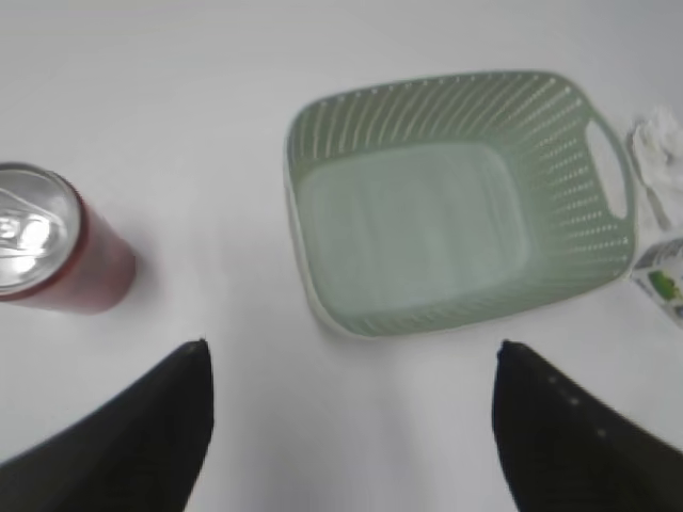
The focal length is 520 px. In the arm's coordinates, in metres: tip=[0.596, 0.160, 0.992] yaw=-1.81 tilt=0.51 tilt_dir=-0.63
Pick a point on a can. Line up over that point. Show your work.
Can: at (65, 261)
Where the gripper would land: (275, 329)
Error right in the picture ≈ -0.098 m
Error up in the picture ≈ 0.034 m
Picture right, in the arm's axes = (cos(yaw), sin(yaw)) = (cos(-1.81), sin(-1.81)) = (-0.237, -0.972)
Picture up, in the arm's axes = (-sin(yaw), cos(yaw)) = (0.972, -0.237)
Move = error right × picture right + error up × picture up = -0.098 × (-0.237, -0.972) + 0.034 × (0.972, -0.237) = (0.056, 0.087) m
New position = tip + move = (0.596, 0.160) + (0.056, 0.087) = (0.652, 0.247) m
Length of the move = √(0.056² + 0.087²) = 0.103 m
Lined up already (within 0.02 m)? 0.103 ≥ 0.02, so no
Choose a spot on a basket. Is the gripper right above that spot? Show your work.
Basket: at (449, 205)
Where the gripper would land: (275, 329)
Error right in the picture ≈ 0.121 m
Error up in the picture ≈ 0.087 m
Picture right, in the arm's axes = (cos(yaw), sin(yaw)) = (cos(-1.81), sin(-1.81)) = (-0.237, -0.972)
Picture up, in the arm's axes = (-sin(yaw), cos(yaw)) = (0.972, -0.237)
Move = error right × picture right + error up × picture up = 0.121 × (-0.237, -0.972) + 0.087 × (0.972, -0.237) = (0.056, -0.138) m
New position = tip + move = (0.596, 0.160) + (0.056, -0.138) = (0.652, 0.022) m
Length of the move = √(0.056² + (-0.138)²) = 0.149 m
Lined up (within 0.02 m)? 0.149 ≥ 0.02, so no
